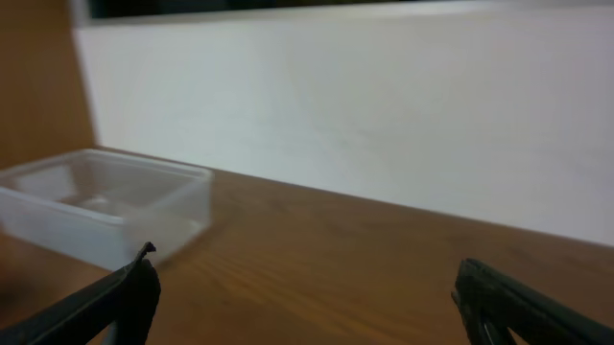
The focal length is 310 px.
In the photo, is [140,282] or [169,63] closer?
[140,282]

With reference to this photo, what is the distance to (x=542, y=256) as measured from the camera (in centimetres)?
46.9

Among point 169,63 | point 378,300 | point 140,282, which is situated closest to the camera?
point 140,282

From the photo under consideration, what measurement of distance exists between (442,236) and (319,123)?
31.4cm

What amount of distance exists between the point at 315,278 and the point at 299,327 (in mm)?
84

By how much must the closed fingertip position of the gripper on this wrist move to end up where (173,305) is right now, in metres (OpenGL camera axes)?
(-0.158, -0.127, -0.278)

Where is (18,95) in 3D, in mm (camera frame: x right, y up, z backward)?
(-736, 195, -796)

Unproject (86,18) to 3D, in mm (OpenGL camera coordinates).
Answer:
(-589, 414, -836)

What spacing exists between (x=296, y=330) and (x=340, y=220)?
0.252 metres

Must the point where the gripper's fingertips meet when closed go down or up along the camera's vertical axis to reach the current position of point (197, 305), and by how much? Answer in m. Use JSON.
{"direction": "down", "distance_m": 0.127}

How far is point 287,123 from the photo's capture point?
67.5 cm

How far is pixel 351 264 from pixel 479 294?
38.3 centimetres

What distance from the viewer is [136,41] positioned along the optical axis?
78.4 centimetres

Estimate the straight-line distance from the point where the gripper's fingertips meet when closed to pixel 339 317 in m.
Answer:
0.298

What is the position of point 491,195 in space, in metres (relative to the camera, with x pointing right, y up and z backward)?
(0.335, -0.043, -0.553)

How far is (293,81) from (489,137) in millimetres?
377

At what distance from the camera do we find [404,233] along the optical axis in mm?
527

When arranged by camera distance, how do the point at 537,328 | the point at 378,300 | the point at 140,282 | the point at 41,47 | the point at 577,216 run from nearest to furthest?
the point at 537,328
the point at 140,282
the point at 378,300
the point at 577,216
the point at 41,47

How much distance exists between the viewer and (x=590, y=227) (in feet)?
1.662

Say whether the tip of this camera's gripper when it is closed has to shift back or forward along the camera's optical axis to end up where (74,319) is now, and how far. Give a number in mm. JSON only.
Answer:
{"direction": "back", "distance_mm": 31}

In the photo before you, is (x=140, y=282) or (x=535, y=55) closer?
(x=140, y=282)

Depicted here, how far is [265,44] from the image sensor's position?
63.7cm

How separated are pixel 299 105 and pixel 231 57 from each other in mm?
190

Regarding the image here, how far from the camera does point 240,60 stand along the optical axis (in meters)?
0.674

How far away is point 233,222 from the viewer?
557 millimetres

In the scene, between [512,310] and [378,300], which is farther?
[378,300]

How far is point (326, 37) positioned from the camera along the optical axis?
0.581 metres
